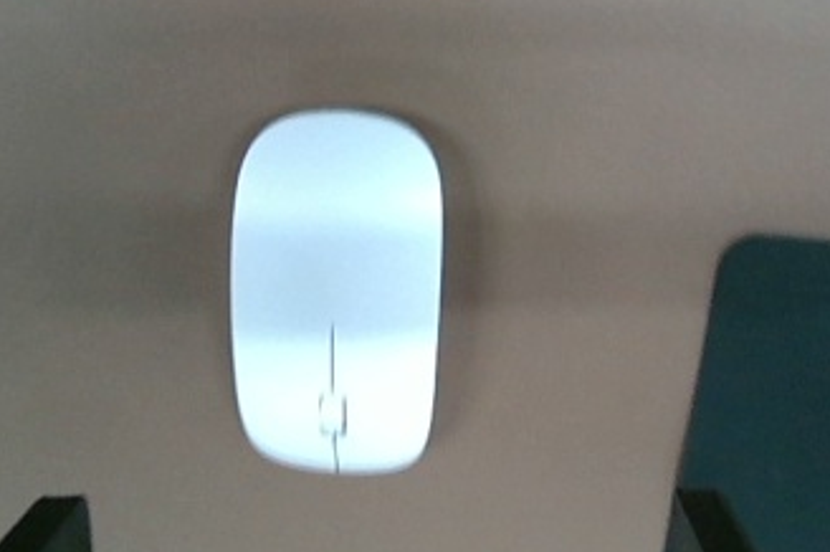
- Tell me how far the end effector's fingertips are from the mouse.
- 11.4 centimetres
